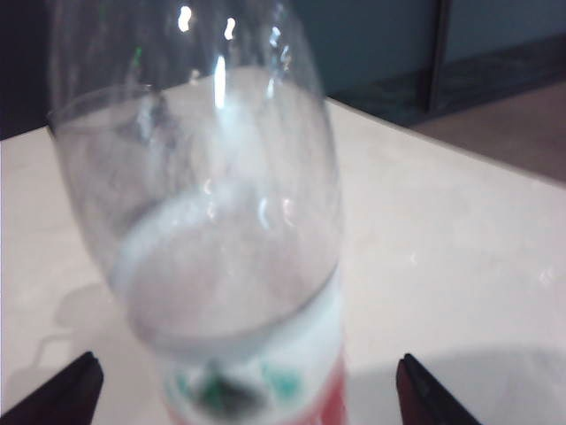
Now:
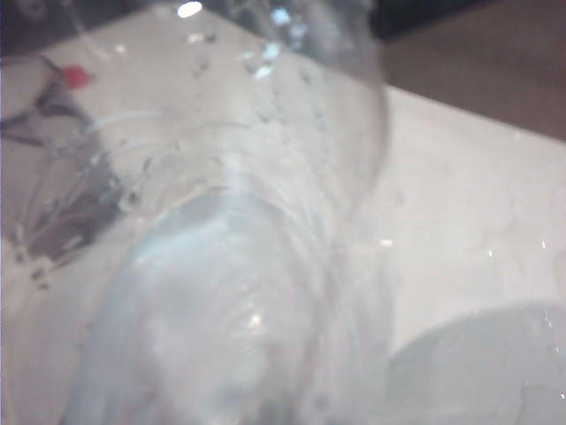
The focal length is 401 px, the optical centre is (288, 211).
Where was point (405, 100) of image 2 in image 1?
[439, 148]
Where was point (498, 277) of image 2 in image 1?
[501, 287]
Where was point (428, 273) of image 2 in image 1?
[438, 278]
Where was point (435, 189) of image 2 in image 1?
[455, 216]
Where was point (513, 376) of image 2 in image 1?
[503, 363]
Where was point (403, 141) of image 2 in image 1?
[432, 179]
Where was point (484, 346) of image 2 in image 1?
[479, 337]
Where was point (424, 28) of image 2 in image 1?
[483, 109]
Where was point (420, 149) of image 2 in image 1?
[446, 186]
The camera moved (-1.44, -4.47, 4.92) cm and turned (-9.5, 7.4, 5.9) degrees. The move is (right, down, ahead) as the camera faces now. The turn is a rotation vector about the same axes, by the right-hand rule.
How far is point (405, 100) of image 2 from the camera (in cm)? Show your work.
Same point in image 1: (439, 148)
Lens distortion: small
Corrected for the turn = (439, 148) rotated by (9.5, -7.4, -5.9) degrees = (377, 68)
Disparity in y = 68 - 100 = -32 px
Pixels from centre = 68 - 211 = -143 px
Depth = (focal length * move down - pixels from centre * move ahead) / disparity = (401 * (-4.47) - (-143) * 4.92) / (-32) = (-1792.47 - (-703.56)) / (-32) = -1088.91 / (-32) = 34.0 cm
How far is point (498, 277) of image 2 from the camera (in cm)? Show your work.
Same point in image 1: (501, 287)
Lens distortion: small
Corrected for the turn = (501, 287) rotated by (9.5, -7.4, -5.9) degrees = (439, 199)
Disparity in y = 199 - 277 = -78 px
Pixels from centre = 199 - 211 = -12 px
Depth = (focal length * move down - pixels from centre * move ahead) / disparity = (401 * (-4.47) - (-12) * 4.92) / (-78) = (-1792.47 - (-59.04)) / (-78) = -1733.43 / (-78) = 22.2 cm
